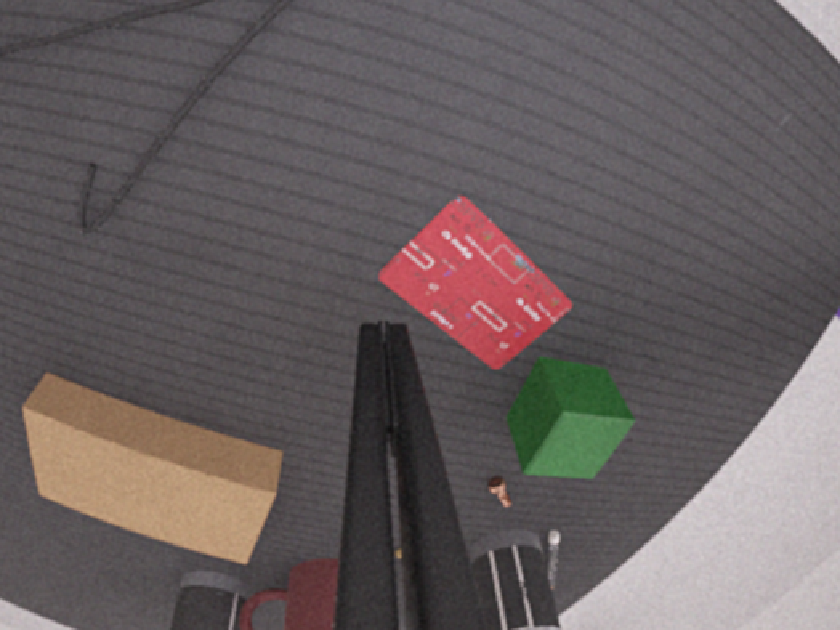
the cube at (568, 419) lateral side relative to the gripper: right
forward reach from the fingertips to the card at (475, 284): 76 millimeters
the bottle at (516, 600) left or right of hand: right
